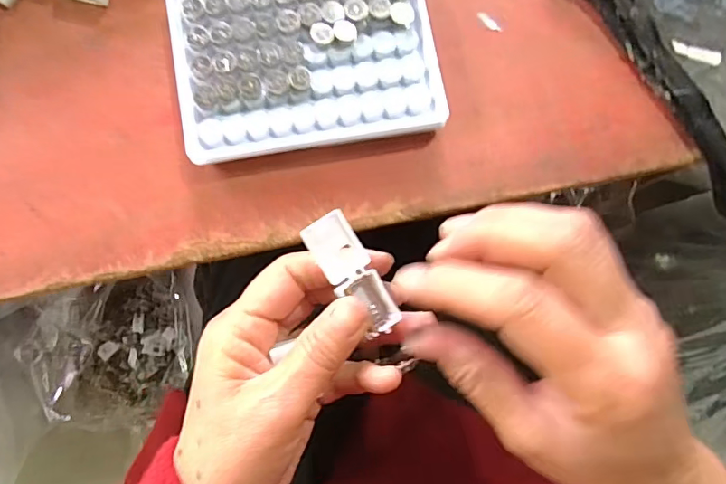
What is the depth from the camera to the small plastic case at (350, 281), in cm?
21.9
